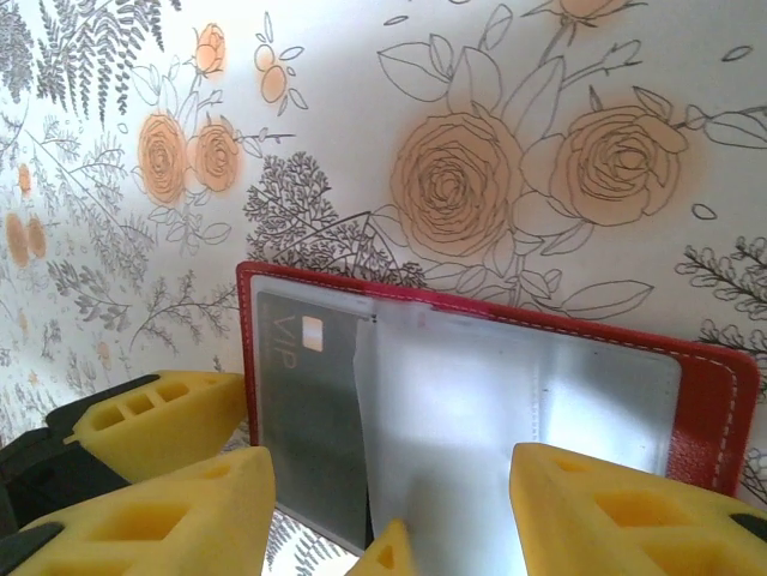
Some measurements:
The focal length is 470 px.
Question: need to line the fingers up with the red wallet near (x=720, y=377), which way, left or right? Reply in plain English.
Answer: With respect to the fingers, the red wallet near (x=720, y=377) is located on the right.

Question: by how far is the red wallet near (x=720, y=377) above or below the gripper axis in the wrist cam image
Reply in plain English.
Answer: According to the wrist camera, the red wallet near (x=720, y=377) sits relative to the claw's center line at 1.4 centimetres up.

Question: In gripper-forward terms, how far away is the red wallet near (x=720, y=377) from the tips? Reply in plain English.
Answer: The approach depth from the fingertips to the red wallet near (x=720, y=377) is about 0.9 centimetres.

